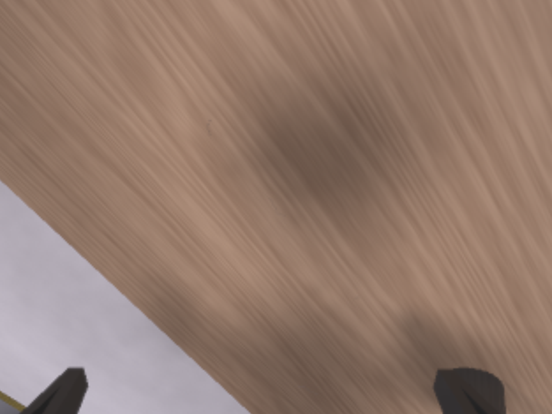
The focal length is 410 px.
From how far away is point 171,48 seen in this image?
0.339ft

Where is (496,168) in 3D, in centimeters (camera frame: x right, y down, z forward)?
(5.0, -0.9, 9.6)

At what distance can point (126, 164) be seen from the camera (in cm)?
13.5

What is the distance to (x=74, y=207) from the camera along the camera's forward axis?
0.525 feet

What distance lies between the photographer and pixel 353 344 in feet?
0.510

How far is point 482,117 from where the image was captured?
9.0 cm

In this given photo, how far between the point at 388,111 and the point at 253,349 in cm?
12.8

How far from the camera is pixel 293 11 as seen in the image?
89mm

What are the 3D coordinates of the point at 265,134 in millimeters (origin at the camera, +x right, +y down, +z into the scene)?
(-3, -19, 110)

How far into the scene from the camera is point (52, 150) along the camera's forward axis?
0.143 metres

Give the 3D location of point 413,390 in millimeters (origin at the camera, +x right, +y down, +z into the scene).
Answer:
(54, 72, 161)

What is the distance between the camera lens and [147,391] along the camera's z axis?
266 mm

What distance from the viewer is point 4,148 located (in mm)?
152
